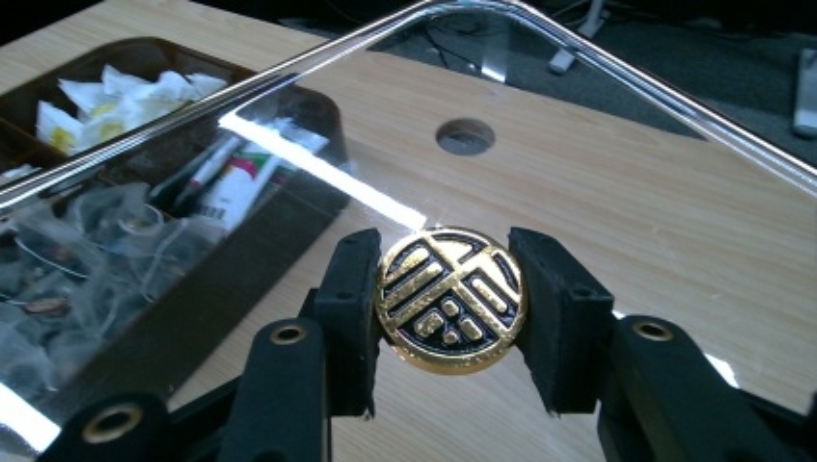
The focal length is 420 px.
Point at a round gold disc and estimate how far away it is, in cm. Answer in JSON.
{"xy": [449, 297], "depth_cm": 8.5}
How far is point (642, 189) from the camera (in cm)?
30.9
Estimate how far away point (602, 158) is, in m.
0.331
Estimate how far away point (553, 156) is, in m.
0.335
